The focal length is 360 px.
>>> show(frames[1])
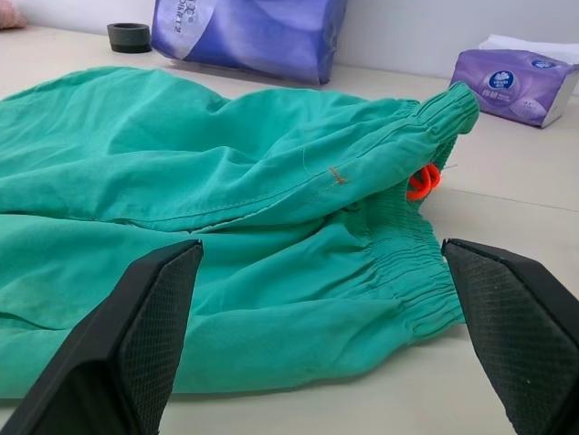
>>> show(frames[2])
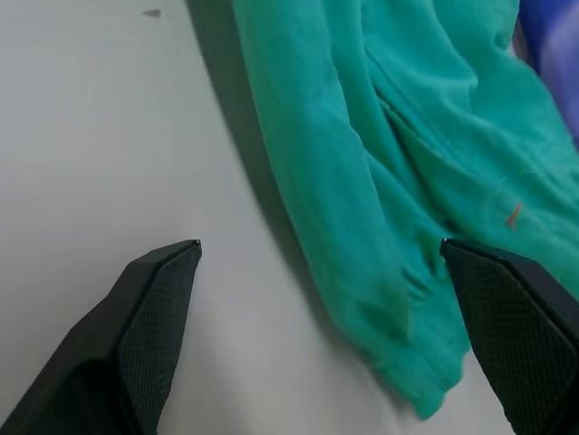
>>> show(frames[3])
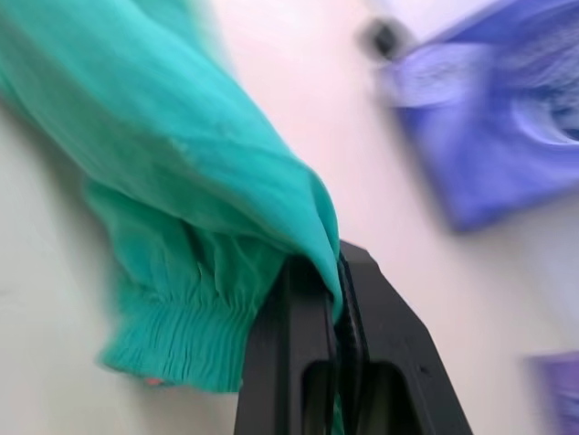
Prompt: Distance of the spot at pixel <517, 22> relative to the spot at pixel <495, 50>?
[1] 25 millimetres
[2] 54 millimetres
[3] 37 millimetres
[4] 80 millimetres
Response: 3

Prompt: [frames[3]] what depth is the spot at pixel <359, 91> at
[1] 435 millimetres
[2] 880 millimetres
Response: 1

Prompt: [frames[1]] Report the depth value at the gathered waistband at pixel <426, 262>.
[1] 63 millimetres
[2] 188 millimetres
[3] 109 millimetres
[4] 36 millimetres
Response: 2

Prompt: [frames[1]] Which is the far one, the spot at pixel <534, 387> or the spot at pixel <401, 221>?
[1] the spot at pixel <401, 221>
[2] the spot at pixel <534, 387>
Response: 1

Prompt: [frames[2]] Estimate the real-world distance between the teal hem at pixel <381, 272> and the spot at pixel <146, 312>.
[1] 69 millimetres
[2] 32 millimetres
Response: 1

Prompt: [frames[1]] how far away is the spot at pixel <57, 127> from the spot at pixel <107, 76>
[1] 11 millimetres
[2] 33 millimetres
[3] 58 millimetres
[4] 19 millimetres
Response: 3

